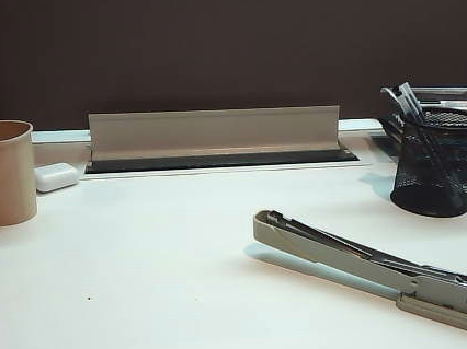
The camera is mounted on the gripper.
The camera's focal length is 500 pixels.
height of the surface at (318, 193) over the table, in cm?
0.0 cm
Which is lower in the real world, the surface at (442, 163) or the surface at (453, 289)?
The surface at (453, 289)
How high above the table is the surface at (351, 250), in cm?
3.1 cm
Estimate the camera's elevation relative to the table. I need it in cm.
24.6 cm
